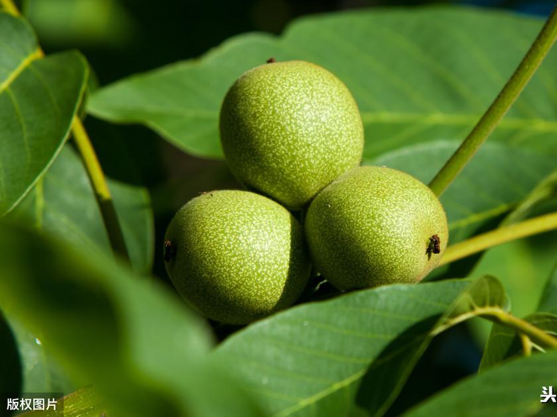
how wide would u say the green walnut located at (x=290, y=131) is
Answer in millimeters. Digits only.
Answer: 41
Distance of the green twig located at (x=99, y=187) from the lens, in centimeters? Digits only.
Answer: 34.7
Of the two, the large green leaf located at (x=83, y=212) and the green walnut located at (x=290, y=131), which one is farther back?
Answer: large green leaf
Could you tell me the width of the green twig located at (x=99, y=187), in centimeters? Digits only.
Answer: 0.4
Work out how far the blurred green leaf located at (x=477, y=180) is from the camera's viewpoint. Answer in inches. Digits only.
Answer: 15.2
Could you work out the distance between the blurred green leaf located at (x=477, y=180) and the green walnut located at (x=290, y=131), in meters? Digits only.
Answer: 0.088
